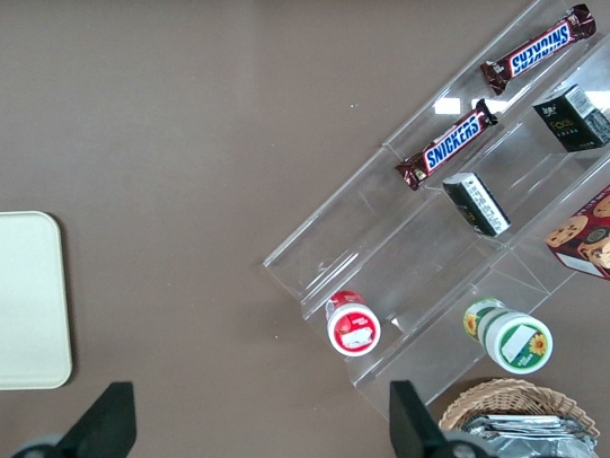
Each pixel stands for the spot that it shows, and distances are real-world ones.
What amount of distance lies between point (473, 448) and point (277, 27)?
1.931 ft

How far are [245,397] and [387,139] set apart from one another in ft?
1.366

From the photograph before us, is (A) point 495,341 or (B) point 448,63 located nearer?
(A) point 495,341

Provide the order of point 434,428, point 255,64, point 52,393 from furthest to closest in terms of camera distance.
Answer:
1. point 52,393
2. point 255,64
3. point 434,428

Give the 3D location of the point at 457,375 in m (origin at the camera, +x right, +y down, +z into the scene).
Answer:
(0.184, 0.177, 0.549)

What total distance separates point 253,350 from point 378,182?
29.5 centimetres

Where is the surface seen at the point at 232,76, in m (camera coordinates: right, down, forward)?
(-0.097, -0.205, 0.599)

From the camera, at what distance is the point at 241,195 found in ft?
2.019

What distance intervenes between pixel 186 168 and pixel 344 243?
24.0cm

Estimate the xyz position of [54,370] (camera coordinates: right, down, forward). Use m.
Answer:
(-0.360, 0.204, 0.638)

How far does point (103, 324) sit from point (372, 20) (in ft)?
1.831

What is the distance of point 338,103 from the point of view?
60.7 cm

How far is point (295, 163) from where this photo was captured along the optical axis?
0.613 meters

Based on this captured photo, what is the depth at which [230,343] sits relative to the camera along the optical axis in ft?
2.079

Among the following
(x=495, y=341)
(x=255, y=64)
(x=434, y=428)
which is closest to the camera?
(x=434, y=428)

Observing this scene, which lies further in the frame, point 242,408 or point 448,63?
point 242,408

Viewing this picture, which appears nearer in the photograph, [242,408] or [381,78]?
[381,78]

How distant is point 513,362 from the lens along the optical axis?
0.388 metres

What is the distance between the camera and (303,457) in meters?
0.656

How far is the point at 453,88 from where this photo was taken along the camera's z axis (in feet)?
1.970

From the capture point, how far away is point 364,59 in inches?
23.68

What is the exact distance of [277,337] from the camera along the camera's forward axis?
634 millimetres

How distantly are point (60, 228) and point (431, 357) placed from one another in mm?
524
